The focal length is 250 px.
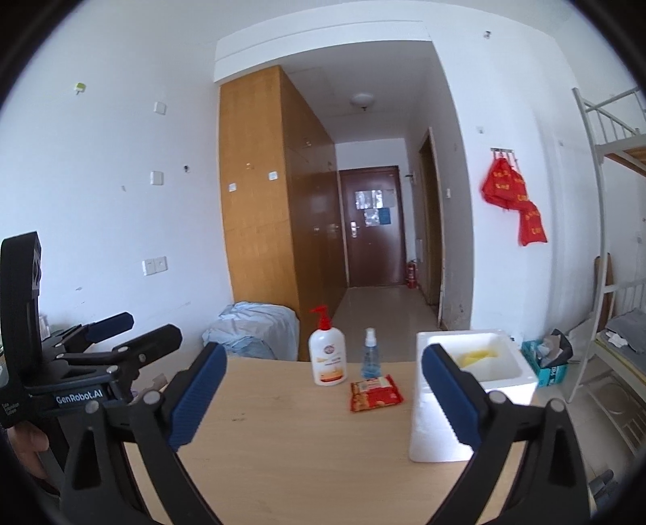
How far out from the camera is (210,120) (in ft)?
5.16

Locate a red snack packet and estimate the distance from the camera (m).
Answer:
(376, 393), 0.470 m

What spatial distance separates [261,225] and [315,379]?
4.756 ft

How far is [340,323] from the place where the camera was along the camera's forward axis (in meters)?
2.82

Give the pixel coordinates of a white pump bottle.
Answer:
(327, 360)

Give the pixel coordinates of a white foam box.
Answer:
[501, 392]

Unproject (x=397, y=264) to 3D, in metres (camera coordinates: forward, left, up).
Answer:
(4.063, -1.241, 0.171)

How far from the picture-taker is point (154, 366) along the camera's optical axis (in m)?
1.10

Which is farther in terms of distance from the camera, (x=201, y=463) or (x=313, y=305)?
(x=313, y=305)

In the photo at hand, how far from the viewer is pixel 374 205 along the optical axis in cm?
394.4

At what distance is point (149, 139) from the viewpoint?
103.7 cm

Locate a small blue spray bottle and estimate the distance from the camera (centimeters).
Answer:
(370, 358), 54.7 centimeters

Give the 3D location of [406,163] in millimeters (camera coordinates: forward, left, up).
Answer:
(3673, -1380, 1860)

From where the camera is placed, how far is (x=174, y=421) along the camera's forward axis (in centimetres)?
6.0

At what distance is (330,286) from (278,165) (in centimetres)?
163.5

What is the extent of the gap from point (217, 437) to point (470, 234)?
1.70 metres

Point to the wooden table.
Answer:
[283,444]

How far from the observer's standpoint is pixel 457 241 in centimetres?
173.6

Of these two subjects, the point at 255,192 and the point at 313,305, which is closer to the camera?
the point at 255,192

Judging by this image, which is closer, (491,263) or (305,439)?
(305,439)

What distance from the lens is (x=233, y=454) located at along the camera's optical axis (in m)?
0.34

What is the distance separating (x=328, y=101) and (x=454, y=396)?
2.97 metres
